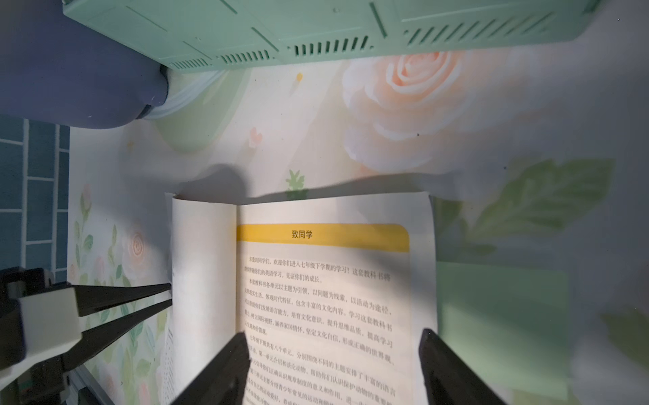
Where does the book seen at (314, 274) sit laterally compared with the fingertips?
Left 0.9 cm
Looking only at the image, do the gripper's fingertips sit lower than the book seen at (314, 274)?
Yes
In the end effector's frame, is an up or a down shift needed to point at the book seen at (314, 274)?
Down
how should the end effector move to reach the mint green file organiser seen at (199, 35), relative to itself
Left 9.3 cm, up 11.8 cm, forward 13.6 cm
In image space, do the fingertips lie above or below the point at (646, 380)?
Above
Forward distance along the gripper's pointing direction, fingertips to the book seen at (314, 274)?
6.4 cm
